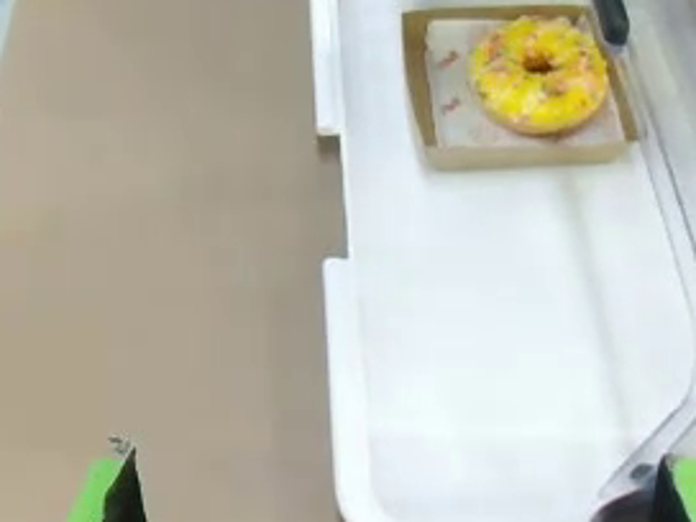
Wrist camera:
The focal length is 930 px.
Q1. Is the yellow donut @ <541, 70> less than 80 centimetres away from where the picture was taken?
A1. yes

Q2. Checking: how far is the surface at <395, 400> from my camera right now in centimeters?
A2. Roughly 51.1 centimetres from the viewpoint.

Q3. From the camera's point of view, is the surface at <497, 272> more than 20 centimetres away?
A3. yes

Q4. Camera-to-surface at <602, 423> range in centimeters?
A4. Around 50.5 centimetres.

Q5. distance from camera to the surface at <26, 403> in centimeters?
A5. Roughly 52.0 centimetres from the viewpoint.

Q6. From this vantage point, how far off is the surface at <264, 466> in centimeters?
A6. The depth is 49.9 centimetres.

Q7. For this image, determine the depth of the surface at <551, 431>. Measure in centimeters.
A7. The depth is 50.2 centimetres.

